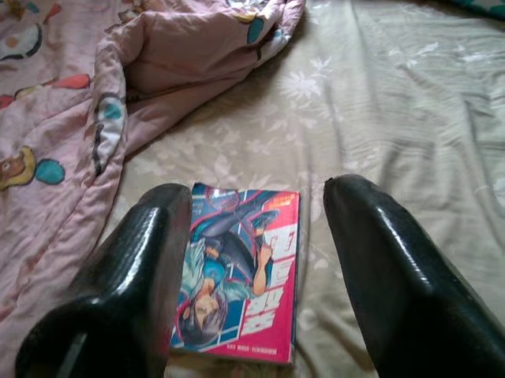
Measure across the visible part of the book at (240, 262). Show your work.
True size ~ 21.3 cm
Endpoints: (230, 358), (249, 189)
Size in pixels = sqrt((249 - 230)**2 + (358 - 189)**2) = 170 px
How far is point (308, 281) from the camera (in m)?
0.363
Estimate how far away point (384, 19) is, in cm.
79.6
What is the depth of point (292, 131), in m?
0.542
